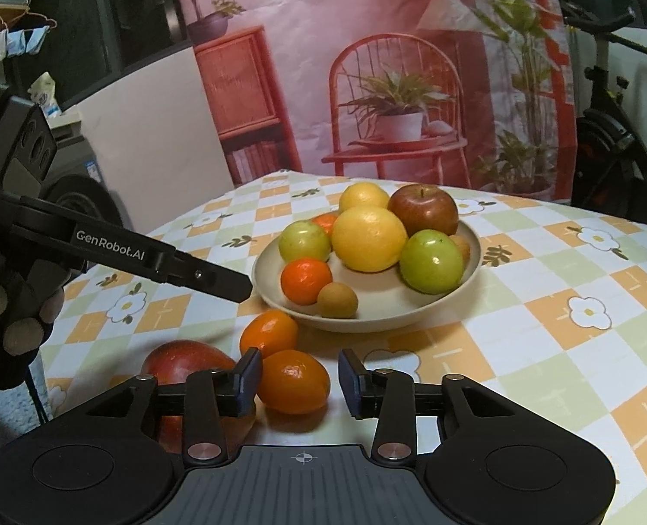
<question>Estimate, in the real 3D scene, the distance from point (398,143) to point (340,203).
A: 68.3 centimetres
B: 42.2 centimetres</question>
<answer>A</answer>
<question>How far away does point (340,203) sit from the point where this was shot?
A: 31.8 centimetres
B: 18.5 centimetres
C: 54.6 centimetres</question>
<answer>A</answer>
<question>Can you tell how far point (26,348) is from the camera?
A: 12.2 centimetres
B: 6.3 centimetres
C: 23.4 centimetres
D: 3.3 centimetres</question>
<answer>A</answer>
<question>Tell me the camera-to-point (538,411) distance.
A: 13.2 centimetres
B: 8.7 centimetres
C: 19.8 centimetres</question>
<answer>A</answer>
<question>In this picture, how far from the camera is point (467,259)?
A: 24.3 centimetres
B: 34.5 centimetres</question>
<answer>A</answer>
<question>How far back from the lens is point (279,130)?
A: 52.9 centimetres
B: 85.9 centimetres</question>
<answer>B</answer>
